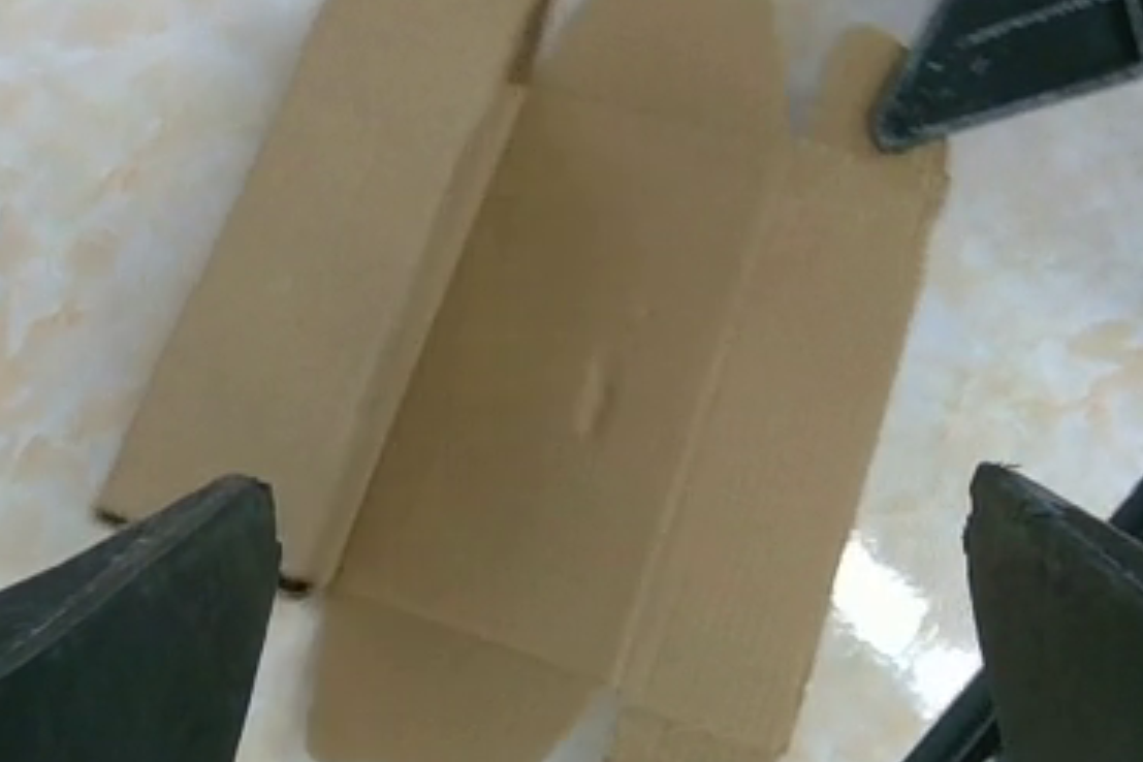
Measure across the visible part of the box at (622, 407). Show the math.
Real size ≈ 18.6 cm
Edges: (209, 264), (859, 490)
Apparent size = √((859 - 209)² + (490 - 264)²) = 688 px
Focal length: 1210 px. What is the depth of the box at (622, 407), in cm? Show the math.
Depth = focal length · real size / apparent size = 1210 · 18.6 / 688 = 32.7 cm
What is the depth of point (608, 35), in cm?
40.0
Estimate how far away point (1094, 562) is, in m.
0.110
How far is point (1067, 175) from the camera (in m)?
0.446
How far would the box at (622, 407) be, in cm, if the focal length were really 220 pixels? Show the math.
Depth = focal length · real size / apparent size = 220 · 18.6 / 688 = 5.9 cm
